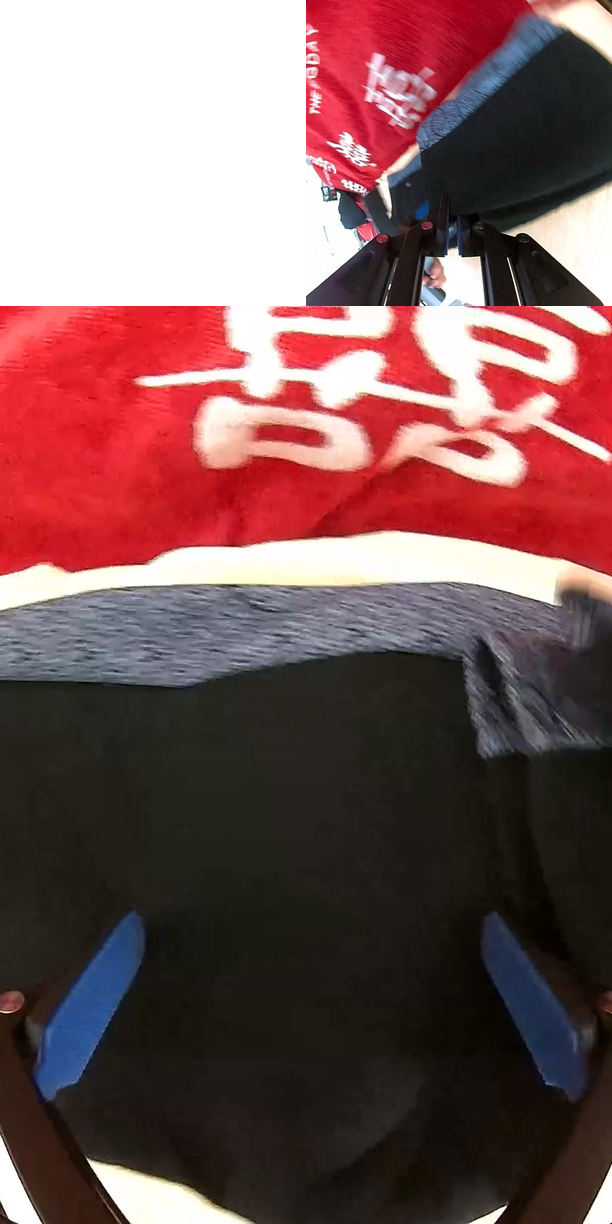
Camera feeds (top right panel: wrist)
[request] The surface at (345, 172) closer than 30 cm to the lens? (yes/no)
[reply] no
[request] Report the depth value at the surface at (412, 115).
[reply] about 27.5 cm
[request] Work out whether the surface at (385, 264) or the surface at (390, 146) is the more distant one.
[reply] the surface at (390, 146)
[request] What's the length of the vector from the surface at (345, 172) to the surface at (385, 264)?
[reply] about 75.2 cm
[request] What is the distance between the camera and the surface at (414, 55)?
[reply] about 16.0 cm
